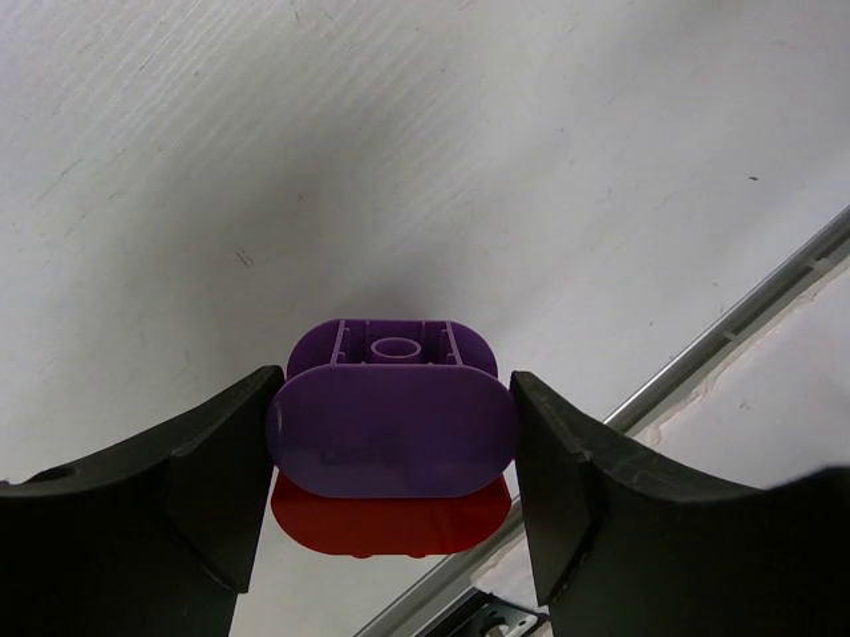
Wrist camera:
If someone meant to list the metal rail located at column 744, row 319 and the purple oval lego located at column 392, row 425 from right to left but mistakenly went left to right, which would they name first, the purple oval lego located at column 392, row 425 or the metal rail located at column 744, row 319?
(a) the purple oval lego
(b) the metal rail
(a)

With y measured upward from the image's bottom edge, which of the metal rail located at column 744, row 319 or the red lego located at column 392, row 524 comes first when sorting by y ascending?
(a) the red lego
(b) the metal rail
(a)

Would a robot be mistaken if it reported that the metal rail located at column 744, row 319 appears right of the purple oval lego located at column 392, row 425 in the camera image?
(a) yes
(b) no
(b)

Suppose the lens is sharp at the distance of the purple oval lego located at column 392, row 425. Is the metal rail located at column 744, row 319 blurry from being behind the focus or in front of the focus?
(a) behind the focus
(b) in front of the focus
(a)

